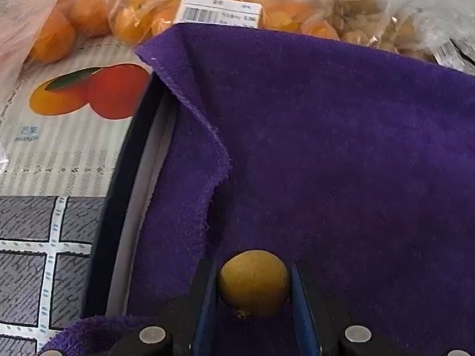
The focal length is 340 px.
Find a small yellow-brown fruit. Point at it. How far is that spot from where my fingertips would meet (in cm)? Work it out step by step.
Where the fingertips would meet: at (252, 272), depth: about 13.1 cm
Small yellow-brown fruit: at (253, 279), depth: about 11.1 cm
Ahead = object depth - fingertip depth = 11.1 - 13.1 = -2.0 cm
Right of the fingertips: about 0.0 cm
Down from the fingertips: about -0.3 cm
Straight-line distance = sqrt(ahead^2 + right^2 + down^2) = sqrt((-2.0)^2 + 0.0^2 + (-0.3)^2) = 2.0 cm
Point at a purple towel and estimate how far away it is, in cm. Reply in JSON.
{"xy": [426, 190], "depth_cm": 17.4}
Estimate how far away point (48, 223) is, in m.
0.137
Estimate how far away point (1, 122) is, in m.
0.173
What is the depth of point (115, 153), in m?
0.172
